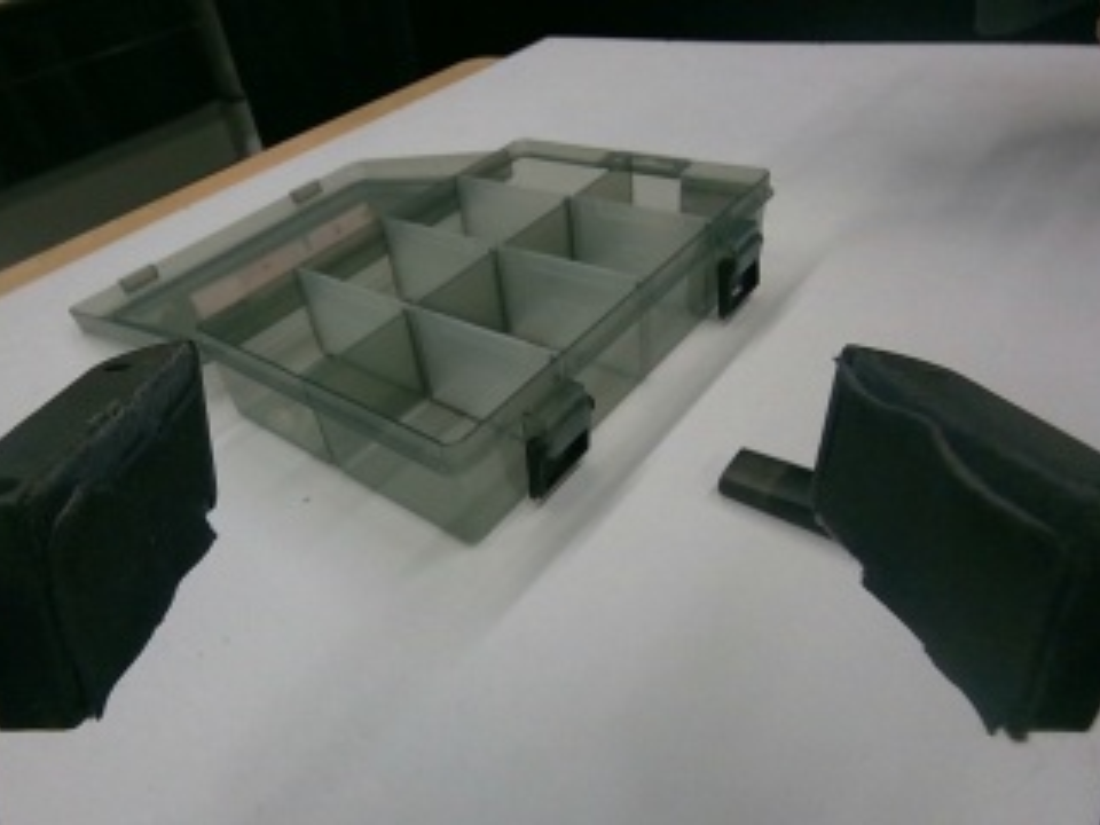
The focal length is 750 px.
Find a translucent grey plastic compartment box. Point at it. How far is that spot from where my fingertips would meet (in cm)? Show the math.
Where the fingertips would meet: at (497, 380), depth ~ 10.8 cm
Translucent grey plastic compartment box: at (434, 311), depth ~ 24.9 cm
Forward = object depth - fingertip depth = 24.9 - 10.8 = 14.1 cm
Right of the fingertips ~ -1.5 cm
Down from the fingertips ~ -2.9 cm
Straight-line distance = sqrt(forward**2 + right**2 + down**2) = sqrt(14.1**2 + (-1.5)**2 + (-2.9)**2) = 14.5 cm
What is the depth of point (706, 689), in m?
0.18
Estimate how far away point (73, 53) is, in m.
1.66
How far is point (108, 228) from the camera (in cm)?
49.5
